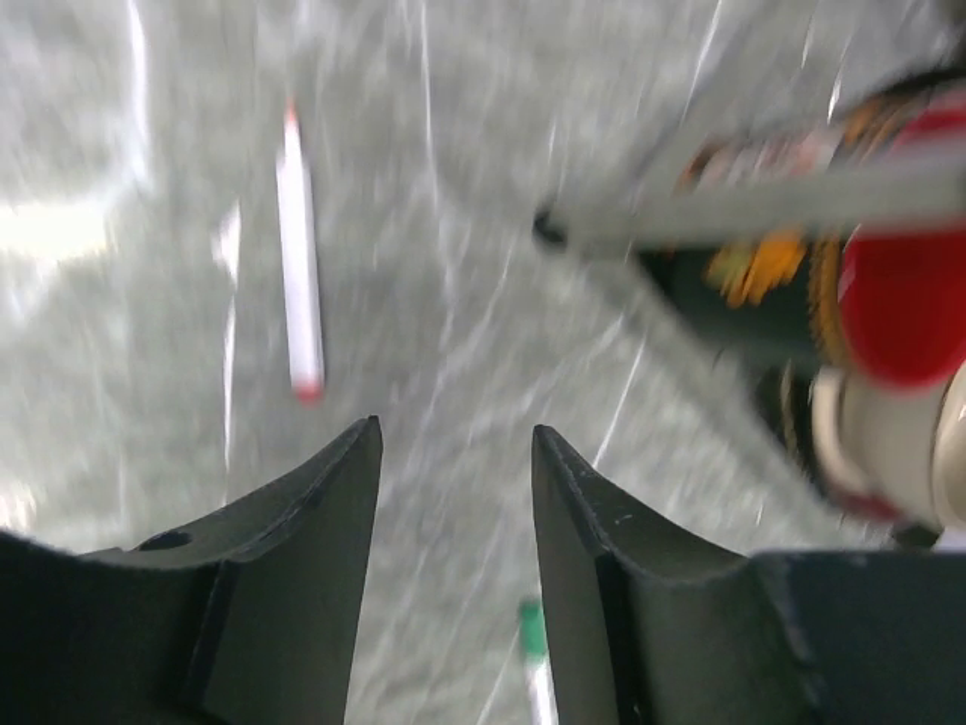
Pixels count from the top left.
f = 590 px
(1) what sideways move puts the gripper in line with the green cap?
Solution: right 0.033 m
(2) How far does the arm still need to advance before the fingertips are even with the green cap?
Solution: 0.013 m
